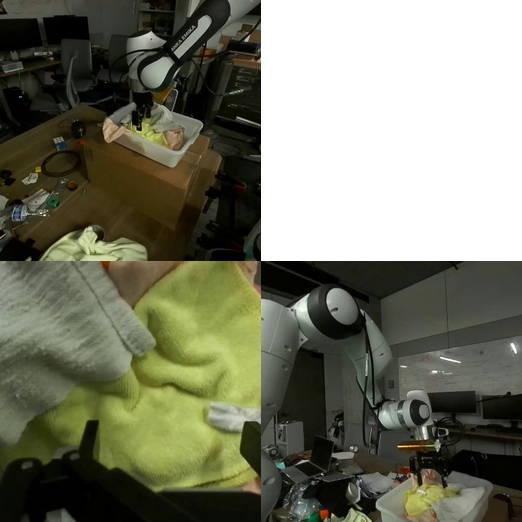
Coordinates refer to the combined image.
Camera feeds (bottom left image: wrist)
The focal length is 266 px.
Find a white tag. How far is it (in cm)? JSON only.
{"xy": [230, 415], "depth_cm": 17.5}
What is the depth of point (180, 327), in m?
0.172
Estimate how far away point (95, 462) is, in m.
0.111
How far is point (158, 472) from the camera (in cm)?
18.2
